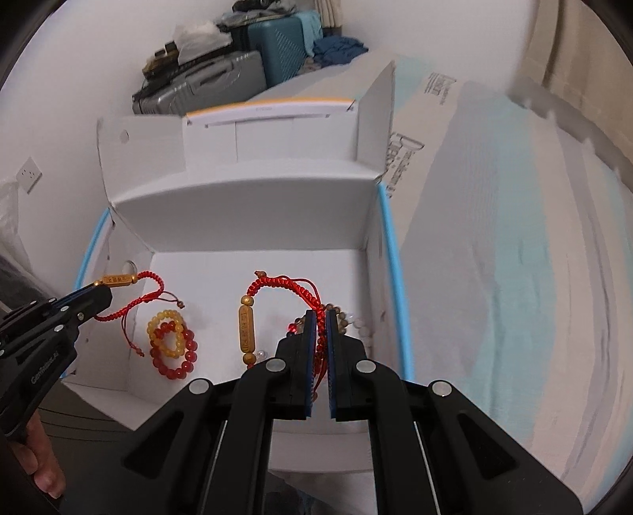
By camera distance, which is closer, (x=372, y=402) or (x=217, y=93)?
(x=372, y=402)

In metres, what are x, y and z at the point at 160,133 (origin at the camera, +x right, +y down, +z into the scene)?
(-0.282, -0.217, 0.313)

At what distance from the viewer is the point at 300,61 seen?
0.77 metres

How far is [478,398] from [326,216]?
11.04 inches

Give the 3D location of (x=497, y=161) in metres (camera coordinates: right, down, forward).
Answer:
(0.422, -0.234, 0.445)

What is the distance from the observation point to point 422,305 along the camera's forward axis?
0.898 feet

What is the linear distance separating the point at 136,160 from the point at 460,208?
20.58 inches

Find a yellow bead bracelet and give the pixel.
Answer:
[168,333]

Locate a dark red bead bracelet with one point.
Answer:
(182, 361)

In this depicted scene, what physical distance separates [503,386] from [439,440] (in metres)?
0.27

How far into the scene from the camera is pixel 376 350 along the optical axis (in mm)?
231

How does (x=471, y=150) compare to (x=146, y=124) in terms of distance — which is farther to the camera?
(x=471, y=150)

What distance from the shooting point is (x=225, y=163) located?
0.42 metres

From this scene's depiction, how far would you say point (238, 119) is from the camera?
0.38 m

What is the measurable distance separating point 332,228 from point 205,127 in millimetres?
339

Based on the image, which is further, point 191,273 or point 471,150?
point 471,150

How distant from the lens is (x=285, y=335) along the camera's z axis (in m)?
0.26

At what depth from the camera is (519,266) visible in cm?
29.4

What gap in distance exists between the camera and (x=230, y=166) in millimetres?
425
